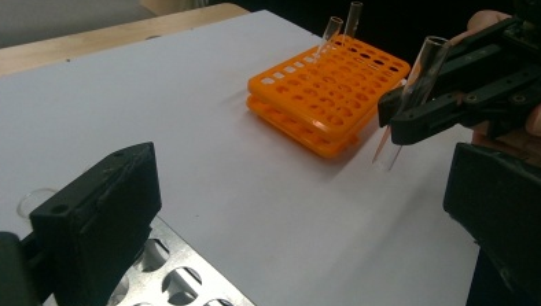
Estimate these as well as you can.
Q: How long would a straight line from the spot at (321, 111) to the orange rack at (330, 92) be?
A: Straight line: 4.0 centimetres.
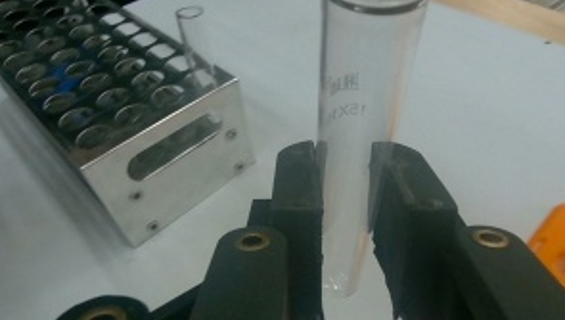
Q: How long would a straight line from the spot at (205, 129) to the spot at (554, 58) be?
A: Straight line: 30.9 centimetres.
